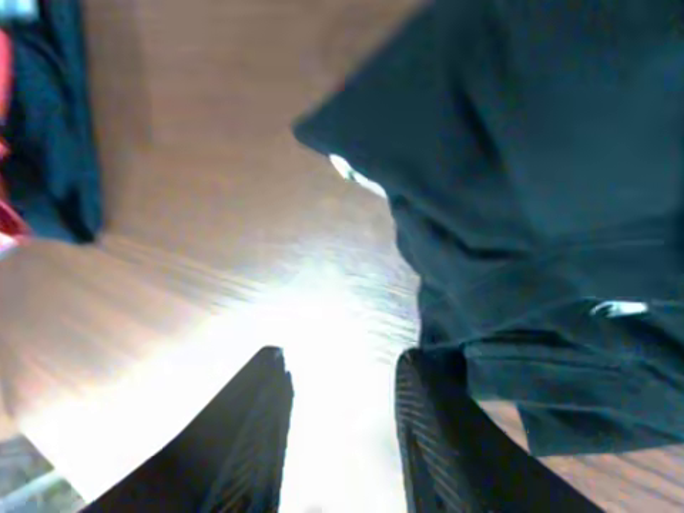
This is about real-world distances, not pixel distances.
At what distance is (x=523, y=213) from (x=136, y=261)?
33.0 centimetres

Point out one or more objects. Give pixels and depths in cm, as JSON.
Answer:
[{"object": "black T-shirt", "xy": [573, 187], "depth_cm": 16.1}]

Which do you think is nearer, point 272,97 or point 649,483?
point 649,483

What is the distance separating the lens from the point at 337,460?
0.294 meters

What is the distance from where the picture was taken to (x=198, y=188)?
31.9 centimetres

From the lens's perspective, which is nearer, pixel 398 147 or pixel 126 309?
pixel 398 147

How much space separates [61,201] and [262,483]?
15.44 inches

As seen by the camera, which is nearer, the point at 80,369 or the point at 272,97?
the point at 272,97

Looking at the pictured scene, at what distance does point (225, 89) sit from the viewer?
0.281 m

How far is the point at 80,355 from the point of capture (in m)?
0.517

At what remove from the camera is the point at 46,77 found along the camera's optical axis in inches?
13.55

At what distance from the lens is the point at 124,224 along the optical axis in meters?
0.392

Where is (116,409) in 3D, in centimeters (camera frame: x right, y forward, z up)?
(-24.0, 48.8, -16.3)

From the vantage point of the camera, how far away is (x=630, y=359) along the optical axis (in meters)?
0.164

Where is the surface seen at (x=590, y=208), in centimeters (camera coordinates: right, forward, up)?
(8.7, 16.1, 1.7)

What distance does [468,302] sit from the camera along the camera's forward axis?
0.610 feet

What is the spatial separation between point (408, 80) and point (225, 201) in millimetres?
161
